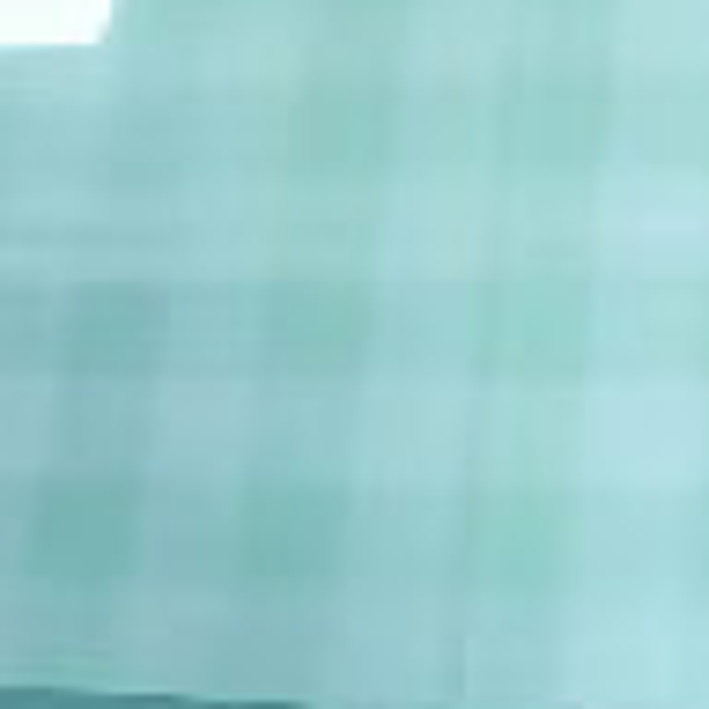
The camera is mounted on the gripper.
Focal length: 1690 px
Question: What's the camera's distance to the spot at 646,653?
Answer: 53.2 cm

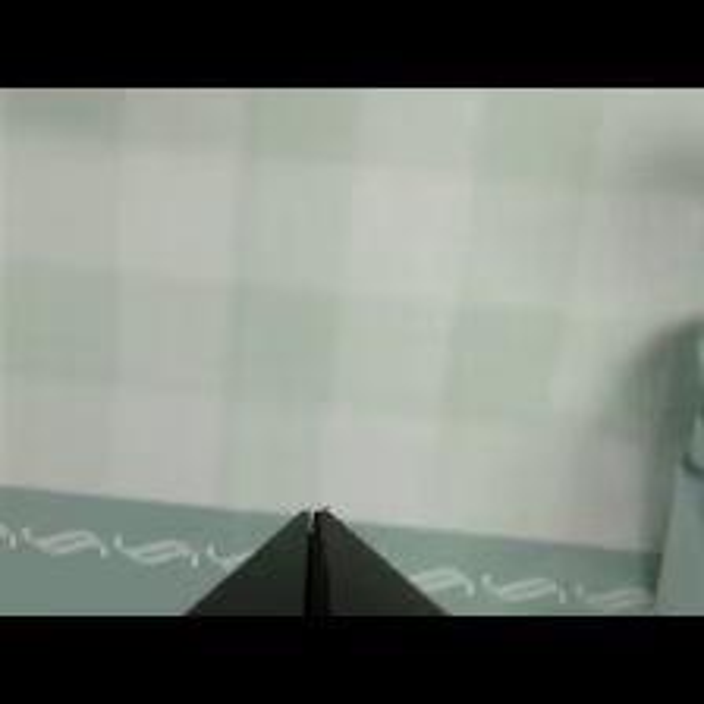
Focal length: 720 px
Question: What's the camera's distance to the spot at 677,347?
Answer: 26.7 cm

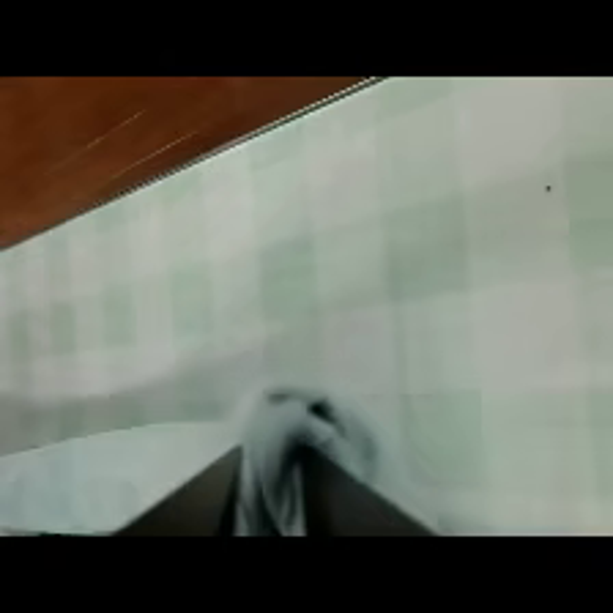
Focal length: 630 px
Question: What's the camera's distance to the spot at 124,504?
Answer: 41.8 cm

